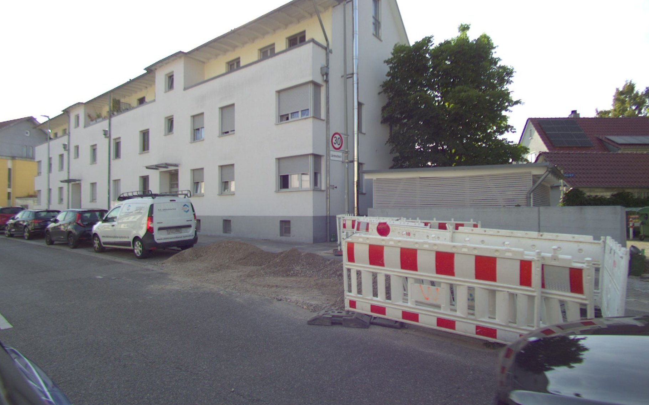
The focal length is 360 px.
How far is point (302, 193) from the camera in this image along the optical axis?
45.0 feet

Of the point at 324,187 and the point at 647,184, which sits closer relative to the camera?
the point at 324,187

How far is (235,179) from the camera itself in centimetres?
1615

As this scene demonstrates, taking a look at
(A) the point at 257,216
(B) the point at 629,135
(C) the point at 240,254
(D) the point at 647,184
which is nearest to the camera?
(C) the point at 240,254

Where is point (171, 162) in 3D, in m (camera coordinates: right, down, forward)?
(-8.43, -2.15, 19.52)

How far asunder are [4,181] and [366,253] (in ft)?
164

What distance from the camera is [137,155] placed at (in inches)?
858

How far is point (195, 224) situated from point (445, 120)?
10.5m

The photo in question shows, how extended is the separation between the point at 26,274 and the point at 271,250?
239 inches

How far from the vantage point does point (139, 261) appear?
9.87 m

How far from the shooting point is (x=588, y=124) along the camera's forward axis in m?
29.8

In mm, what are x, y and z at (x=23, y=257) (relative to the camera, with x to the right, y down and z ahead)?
(-9418, 1671, 11048)

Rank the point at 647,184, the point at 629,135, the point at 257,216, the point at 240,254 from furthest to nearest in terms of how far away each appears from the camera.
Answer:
the point at 629,135
the point at 647,184
the point at 257,216
the point at 240,254

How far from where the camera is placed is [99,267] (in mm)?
8909

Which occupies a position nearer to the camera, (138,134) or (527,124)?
(138,134)

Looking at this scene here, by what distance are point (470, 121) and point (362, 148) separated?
15.4ft

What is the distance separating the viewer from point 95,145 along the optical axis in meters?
25.6

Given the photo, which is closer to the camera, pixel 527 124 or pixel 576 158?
pixel 576 158

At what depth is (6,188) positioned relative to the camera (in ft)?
136

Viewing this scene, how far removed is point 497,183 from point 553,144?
22.7 meters

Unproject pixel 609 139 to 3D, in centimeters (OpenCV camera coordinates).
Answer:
(2198, -473, 2781)

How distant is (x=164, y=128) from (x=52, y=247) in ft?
28.3

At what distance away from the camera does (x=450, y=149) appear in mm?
15803
